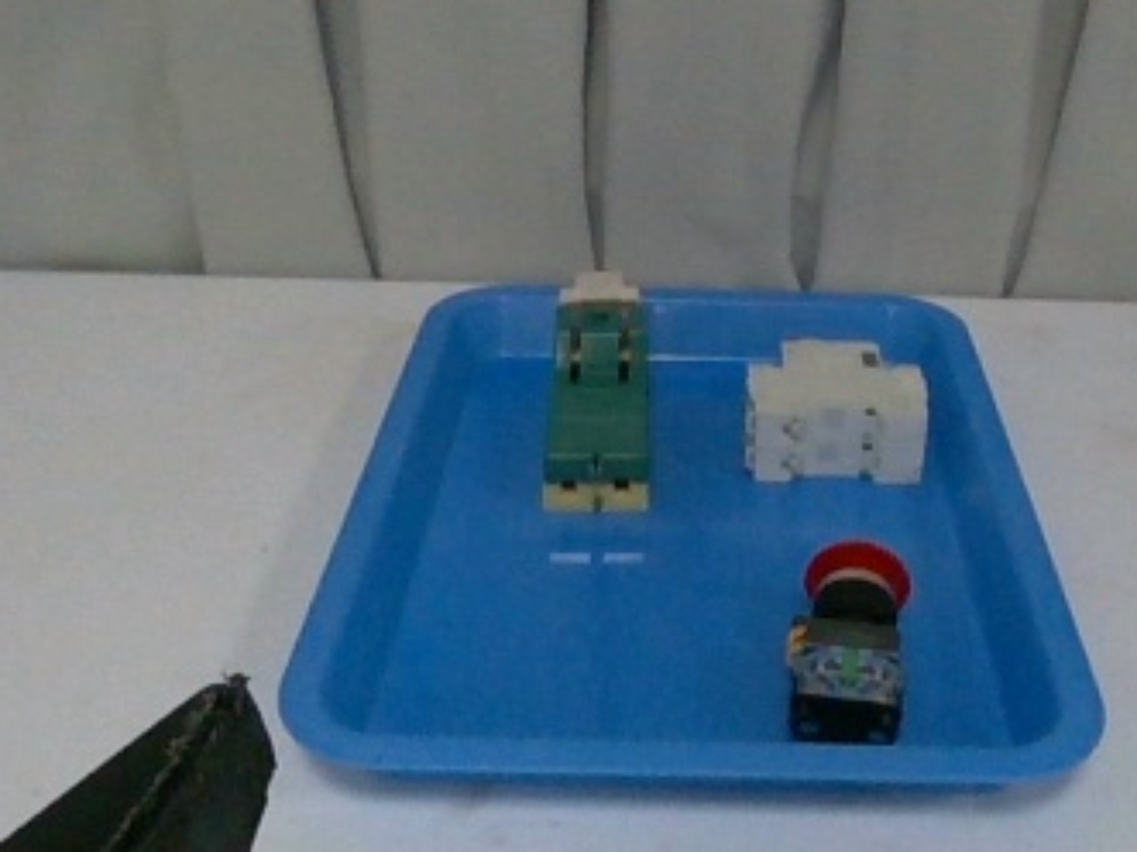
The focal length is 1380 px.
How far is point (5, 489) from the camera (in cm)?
58.5
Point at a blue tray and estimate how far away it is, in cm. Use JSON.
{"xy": [472, 664], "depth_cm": 49.4}
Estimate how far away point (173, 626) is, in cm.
51.0
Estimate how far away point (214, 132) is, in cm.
69.7
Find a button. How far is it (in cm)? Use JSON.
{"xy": [846, 644], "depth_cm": 45.2}
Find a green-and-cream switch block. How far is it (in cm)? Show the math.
Position in the image: (599, 403)
Edges: (554, 393), (650, 393)
Size in pixels = 650 - 554 = 96 px
True size ≈ 4.2 cm
Distance from the camera = focal length · true size / size in pixels = 1380 · 4.2 / 96 = 60.4 cm
